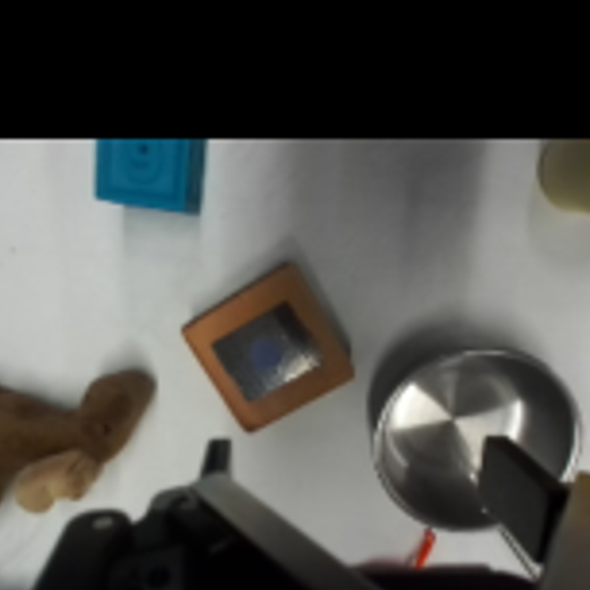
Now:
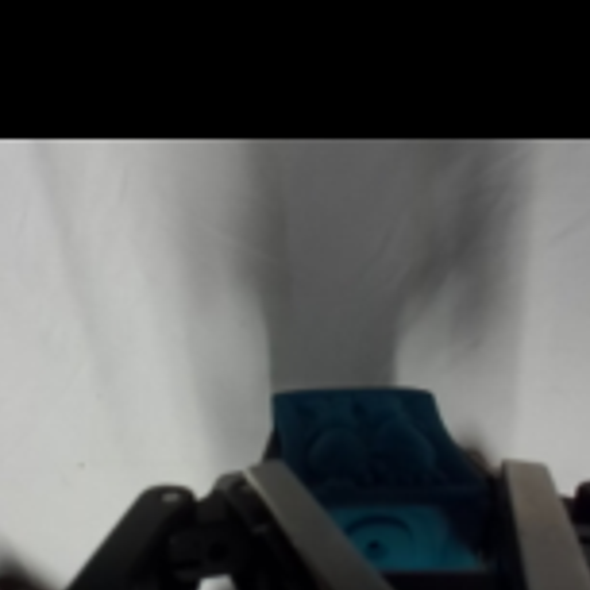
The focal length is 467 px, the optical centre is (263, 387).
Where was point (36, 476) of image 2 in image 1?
out of view
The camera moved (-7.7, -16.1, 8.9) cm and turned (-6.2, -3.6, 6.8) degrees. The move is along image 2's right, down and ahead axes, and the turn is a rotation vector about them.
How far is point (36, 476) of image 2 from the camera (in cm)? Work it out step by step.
Match in image 1: out of view, so can't triangulate
Depth by eye ≈ 25.9 cm
